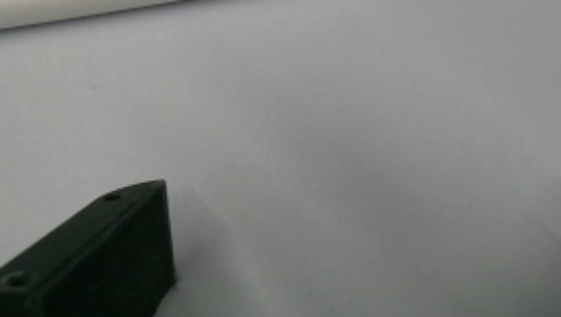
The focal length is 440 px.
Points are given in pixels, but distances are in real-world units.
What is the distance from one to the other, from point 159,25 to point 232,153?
0.05 metres

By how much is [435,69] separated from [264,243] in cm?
6.4

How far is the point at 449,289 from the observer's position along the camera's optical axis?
0.09 m

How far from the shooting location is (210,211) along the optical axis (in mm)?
103

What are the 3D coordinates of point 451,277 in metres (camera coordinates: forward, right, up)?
(0.089, 0.036, -0.025)

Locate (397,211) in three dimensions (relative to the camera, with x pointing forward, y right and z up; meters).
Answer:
(0.097, 0.027, -0.012)

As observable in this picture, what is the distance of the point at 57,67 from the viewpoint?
0.13 metres

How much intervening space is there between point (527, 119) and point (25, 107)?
0.13 m

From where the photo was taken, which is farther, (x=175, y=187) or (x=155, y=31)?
(x=155, y=31)

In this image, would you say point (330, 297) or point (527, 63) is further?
point (527, 63)

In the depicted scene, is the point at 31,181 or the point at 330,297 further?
the point at 31,181

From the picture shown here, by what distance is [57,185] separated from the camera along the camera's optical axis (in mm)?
110

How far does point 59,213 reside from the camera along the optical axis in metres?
0.10

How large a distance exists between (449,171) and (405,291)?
31 millimetres

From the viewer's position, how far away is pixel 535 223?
9.2cm

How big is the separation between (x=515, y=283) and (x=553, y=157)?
3.4cm

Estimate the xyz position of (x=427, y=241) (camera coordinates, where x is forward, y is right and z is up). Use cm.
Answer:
(9.3, 3.2, -1.8)

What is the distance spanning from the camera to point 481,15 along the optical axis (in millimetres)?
121

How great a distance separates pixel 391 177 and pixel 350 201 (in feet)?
0.04

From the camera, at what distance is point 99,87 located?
0.403 feet

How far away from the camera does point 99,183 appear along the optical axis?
0.329 ft
